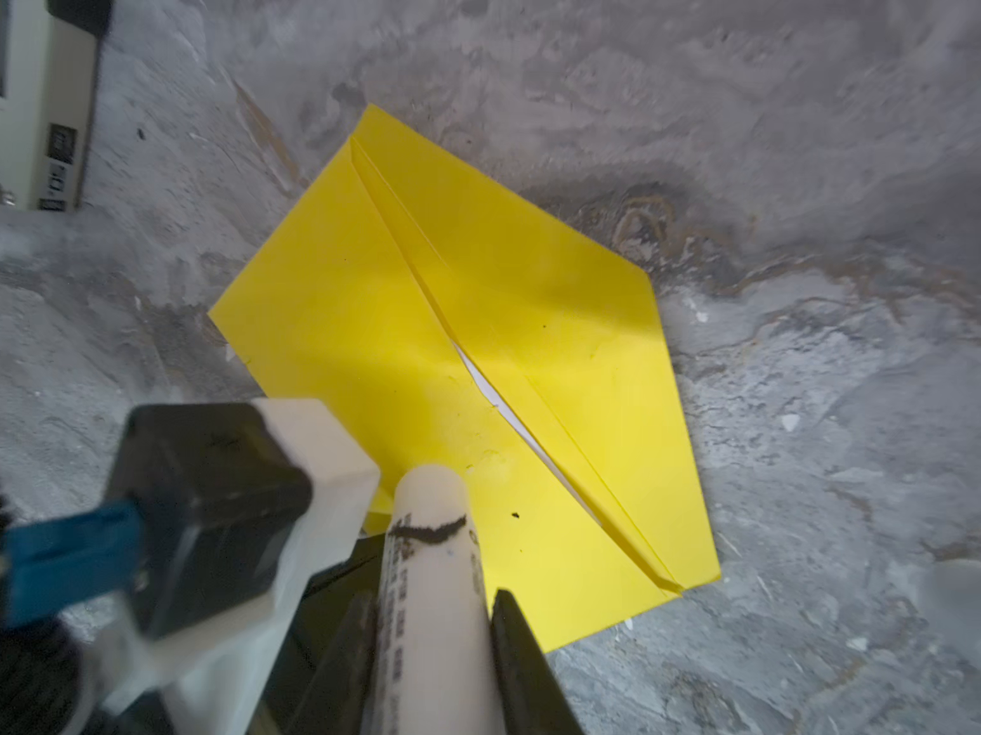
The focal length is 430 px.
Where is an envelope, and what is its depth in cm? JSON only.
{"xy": [418, 292], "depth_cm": 18.0}
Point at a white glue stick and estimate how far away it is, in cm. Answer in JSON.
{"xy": [435, 701], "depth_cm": 6.6}
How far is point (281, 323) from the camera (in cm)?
20.3
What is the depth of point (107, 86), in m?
0.206
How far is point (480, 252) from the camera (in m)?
0.168
